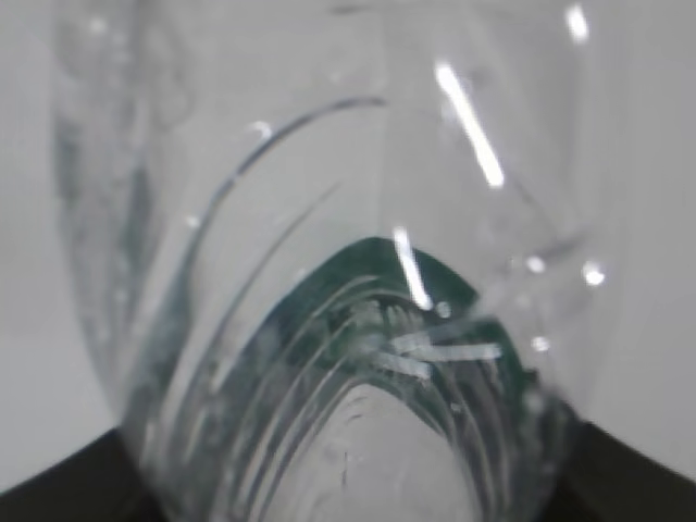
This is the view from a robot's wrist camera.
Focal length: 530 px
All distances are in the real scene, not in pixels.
distance the spot at (637,24) and the spot at (3,436)
A rough figure will do.
=> 439 millimeters.
What's the z-distance of the spot at (648,244) from the camera? A rough figure will do.
=> 301 millimeters.
Tell me the distance between the camera and the spot at (3,436). A rough figure will do.
=> 314 millimeters.
Estimate how far the spot at (44,97) lies from the spot at (67,51) in the physical scene. A rough figure will do.
=> 26 millimeters.
Tell me the distance from the viewpoint to the spot at (637,24). A rough figure will do.
=> 311 millimeters.
